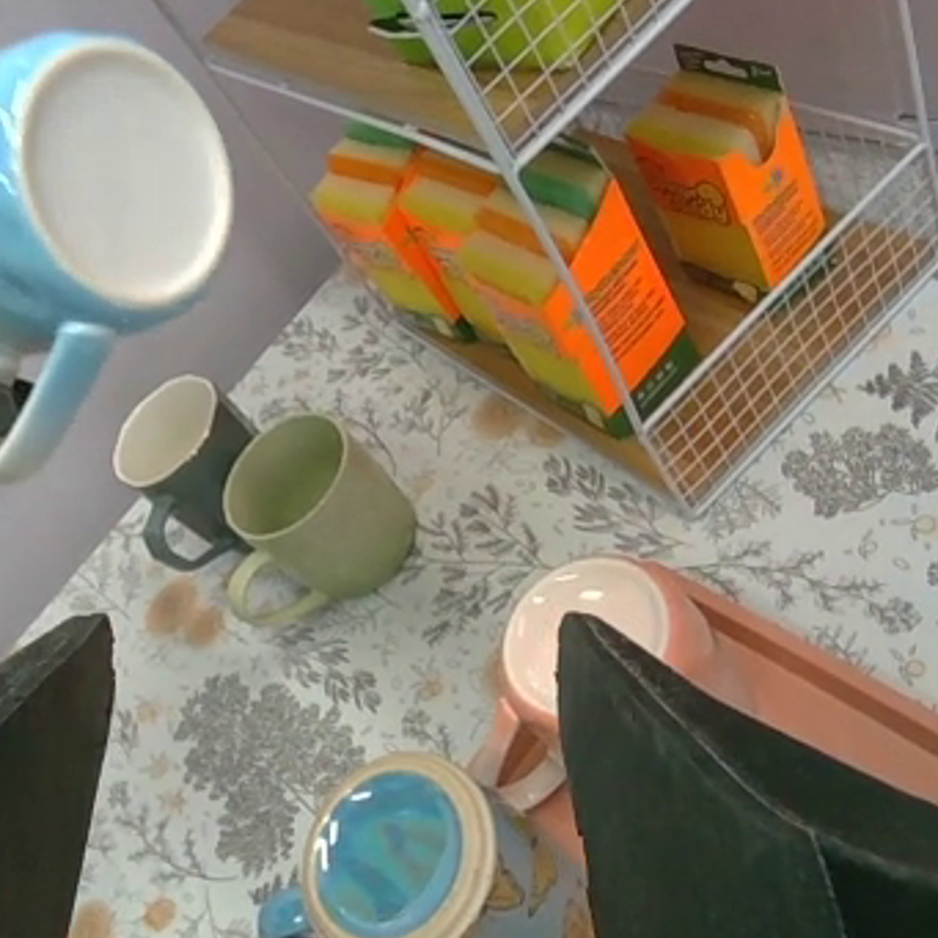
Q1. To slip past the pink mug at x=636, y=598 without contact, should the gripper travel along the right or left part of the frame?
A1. Left.

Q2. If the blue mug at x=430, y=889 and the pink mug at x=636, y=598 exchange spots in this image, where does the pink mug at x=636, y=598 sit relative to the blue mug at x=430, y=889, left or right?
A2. Left.

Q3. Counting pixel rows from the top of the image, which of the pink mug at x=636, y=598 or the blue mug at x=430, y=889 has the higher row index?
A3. The blue mug.

